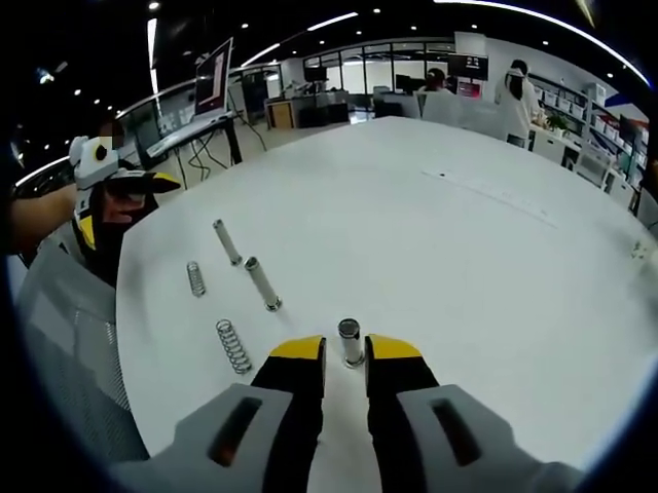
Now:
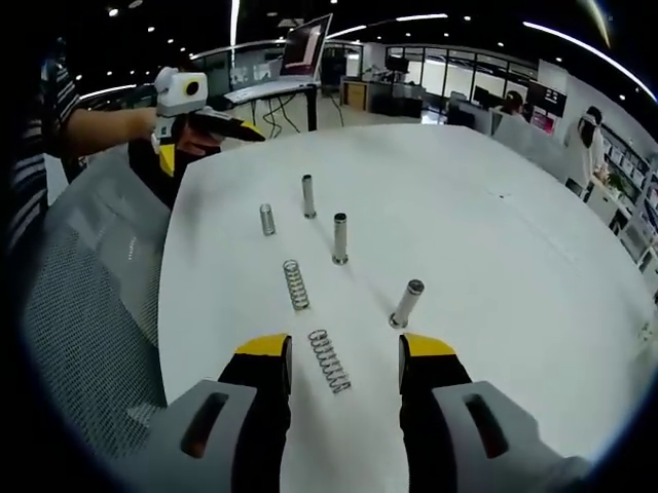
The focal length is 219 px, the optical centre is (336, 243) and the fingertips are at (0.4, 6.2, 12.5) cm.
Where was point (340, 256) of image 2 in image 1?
[272, 301]
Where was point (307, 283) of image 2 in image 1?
[245, 341]
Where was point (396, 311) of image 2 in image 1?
[345, 353]
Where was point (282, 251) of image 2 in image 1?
[215, 309]
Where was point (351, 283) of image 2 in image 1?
[289, 329]
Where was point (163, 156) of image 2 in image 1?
[84, 231]
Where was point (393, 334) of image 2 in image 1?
[349, 371]
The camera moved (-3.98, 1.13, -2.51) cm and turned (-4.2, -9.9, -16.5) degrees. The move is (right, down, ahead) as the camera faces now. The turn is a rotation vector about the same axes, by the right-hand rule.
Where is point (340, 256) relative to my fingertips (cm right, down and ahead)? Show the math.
Same point in image 1: (272, 301)
Lens distortion: too large to triangulate
Depth ≈ 21.9 cm
Right of the camera = (x - centre x) × depth / focal length = (340 - 336) × 21.9 / 219 = 0.4 cm
Down from the camera = (y - centre y) × depth / focal length = (256 - 243) × 21.9 / 219 = 1.3 cm
Offset = (right, down, depth) - fingertips = (0.4, 1.3, 21.9) - (0.4, 6.2, 12.5) = (0.0, -4.9, 9.4) cm
Between the fingers? no
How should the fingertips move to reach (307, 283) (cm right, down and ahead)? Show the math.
Same point in image 1: (245, 341)
Lens distortion: too large to triangulate
Depth ≈ 20.6 cm
Right of the camera ≈ -2.8 cm
Down from the camera ≈ 3.9 cm
Offset = (right, down, depth) - fingertips = (-2.8, 3.9, 20.6) - (0.4, 6.2, 12.5) = (-3.2, -2.3, 8.1) cm
Between the fingers? no
